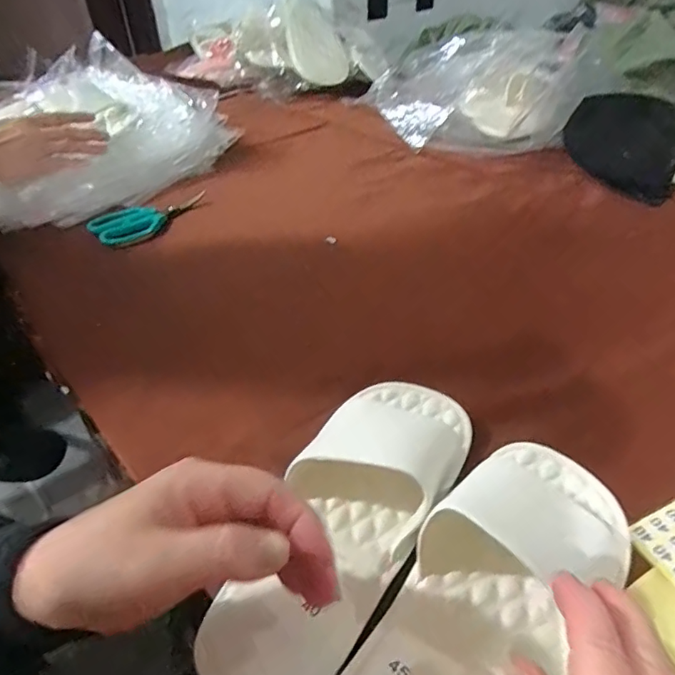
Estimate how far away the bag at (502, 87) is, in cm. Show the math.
Edges: (366, 100), (608, 84)
Real size parallel to the image plane ~ 41.4 cm
Size in pixels = sqrt((608 - 366)**2 + (100 - 84)**2) = 243 px
Focal length ~ 520 px
Depth = focal length * real size / size in pixels = 520 * 41.4 / 243 = 88.6 cm
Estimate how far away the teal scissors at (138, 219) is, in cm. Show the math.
Edges: (85, 224), (202, 199)
Real size parallel to the image plane ~ 15.3 cm
Size in pixels = sqrt((202 - 85)**2 + (224 - 199)**2) = 120 px
Depth = focal length * real size / size in pixels = 520 * 15.3 / 120 = 66.3 cm
